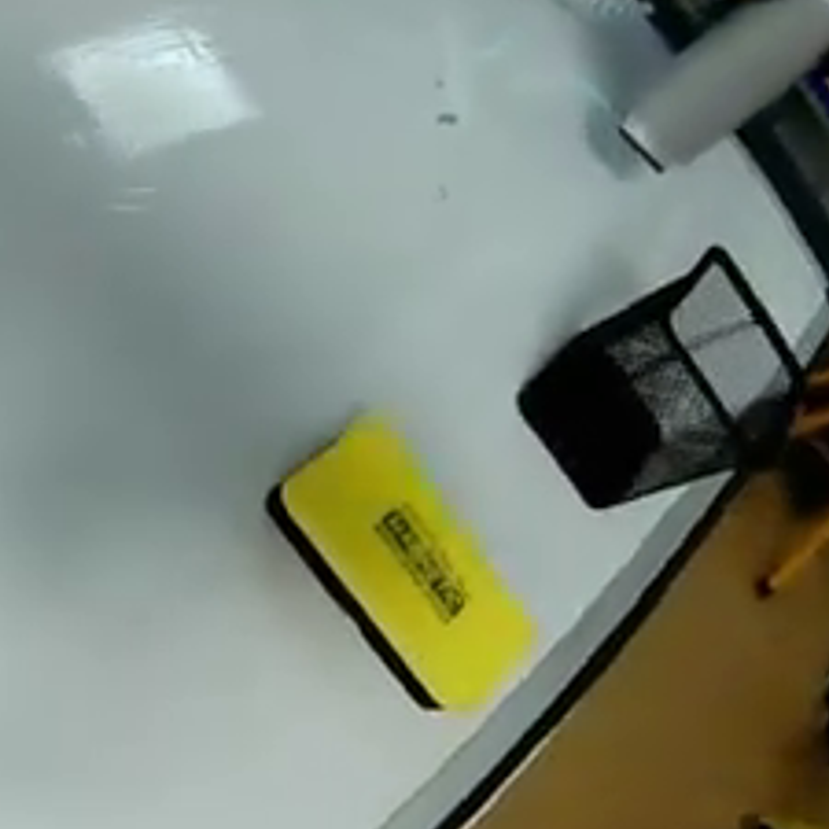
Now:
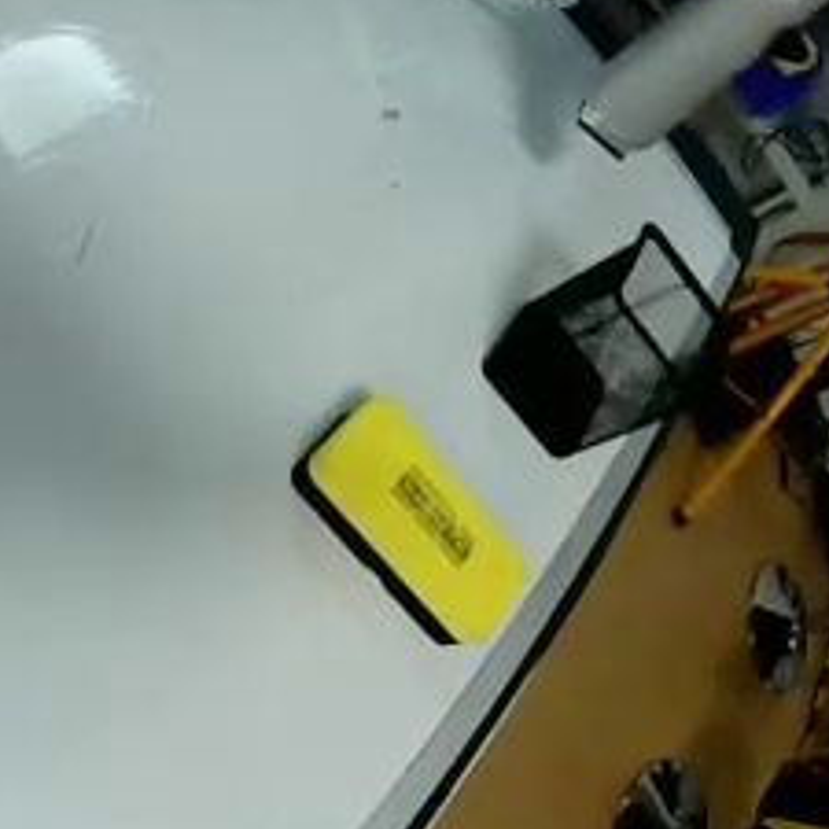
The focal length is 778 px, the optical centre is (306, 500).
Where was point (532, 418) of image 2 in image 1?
[570, 460]
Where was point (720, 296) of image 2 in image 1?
[806, 348]
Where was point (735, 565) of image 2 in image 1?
[816, 641]
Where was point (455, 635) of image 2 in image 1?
[438, 700]
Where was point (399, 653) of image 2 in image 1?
[378, 711]
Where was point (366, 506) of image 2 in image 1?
[345, 543]
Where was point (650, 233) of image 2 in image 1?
[715, 258]
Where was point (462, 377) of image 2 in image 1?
[493, 408]
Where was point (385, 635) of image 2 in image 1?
[362, 690]
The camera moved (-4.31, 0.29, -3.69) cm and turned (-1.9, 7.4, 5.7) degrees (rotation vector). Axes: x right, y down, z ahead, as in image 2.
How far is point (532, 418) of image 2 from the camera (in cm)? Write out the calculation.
Match in image 1: (570, 460)
Lens distortion: too large to triangulate
Depth ≈ 40.0 cm
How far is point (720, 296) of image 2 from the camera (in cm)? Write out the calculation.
Match in image 1: (806, 348)
Lens distortion: too large to triangulate
Depth ≈ 57.1 cm
